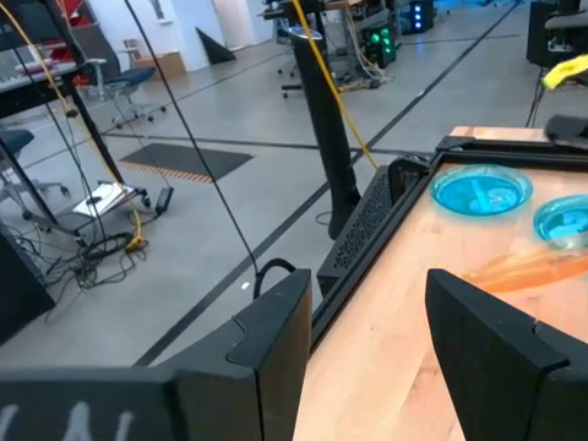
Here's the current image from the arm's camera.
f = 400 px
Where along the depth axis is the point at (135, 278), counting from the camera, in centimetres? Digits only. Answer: 226
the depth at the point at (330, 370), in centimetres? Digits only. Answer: 41
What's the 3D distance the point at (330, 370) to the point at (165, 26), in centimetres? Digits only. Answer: 707
